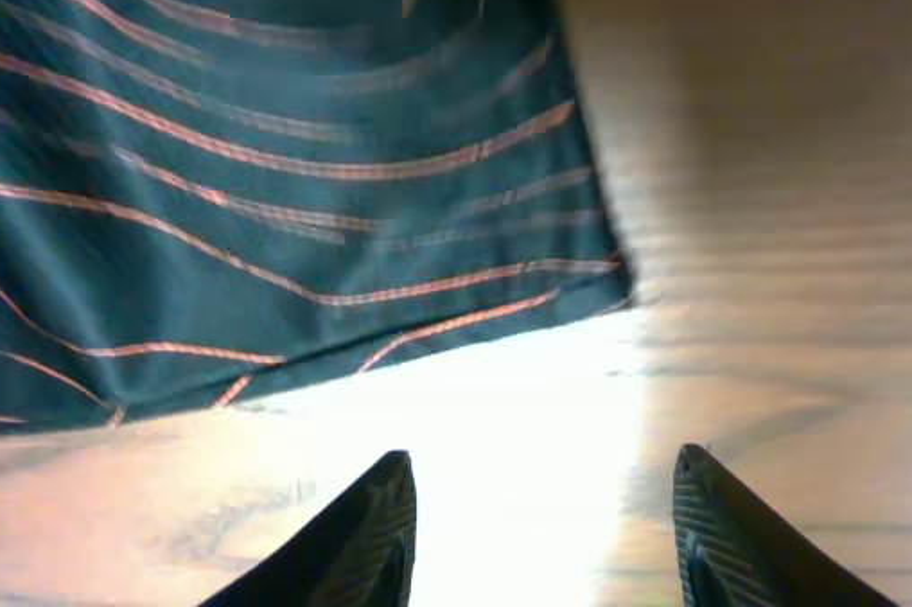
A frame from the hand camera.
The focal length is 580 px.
Need the vertical delta between the gripper's pointing axis and the shirt @ (243, 196) in gripper coordinates. I need it in mm.
38 mm up.
Figure out whether the shirt @ (243, 196) lies left or right of the hand.
Left.
Where along the depth axis is the shirt @ (243, 196), counting from the camera? I need it in mm.
About 117 mm.
